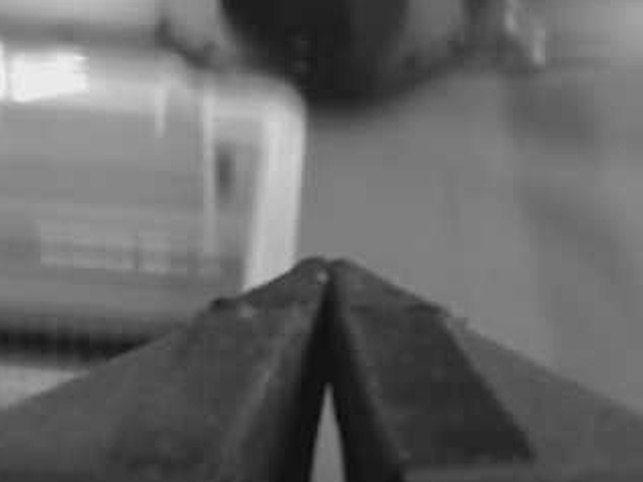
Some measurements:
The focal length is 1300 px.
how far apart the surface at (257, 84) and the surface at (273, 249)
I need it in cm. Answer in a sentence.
The actual distance between the surface at (257, 84) and the surface at (273, 249) is close to 29.8 cm.

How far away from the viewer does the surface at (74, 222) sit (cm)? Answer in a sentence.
The distance from the camera to the surface at (74, 222) comes out to 57.6 cm.

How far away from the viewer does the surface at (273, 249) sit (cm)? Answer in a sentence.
In camera coordinates, the surface at (273, 249) has a depth of 46.1 cm.

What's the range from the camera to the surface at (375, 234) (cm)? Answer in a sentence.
From the lens, the surface at (375, 234) is about 68.3 cm away.

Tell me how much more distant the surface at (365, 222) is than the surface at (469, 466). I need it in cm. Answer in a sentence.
Behind the surface at (469, 466), at a greater camera distance, sits the surface at (365, 222), by 59.5 cm.

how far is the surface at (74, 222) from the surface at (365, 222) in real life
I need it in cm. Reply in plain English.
Straight-line distance, the surface at (365, 222) to the surface at (74, 222): 17.5 cm.

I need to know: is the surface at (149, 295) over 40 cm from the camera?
Yep

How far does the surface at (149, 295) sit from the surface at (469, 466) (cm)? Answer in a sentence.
The surface at (469, 466) and the surface at (149, 295) are 43.0 cm apart.

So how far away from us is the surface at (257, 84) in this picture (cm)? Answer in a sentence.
The camera sees the surface at (257, 84) at a depth of 74.4 cm.

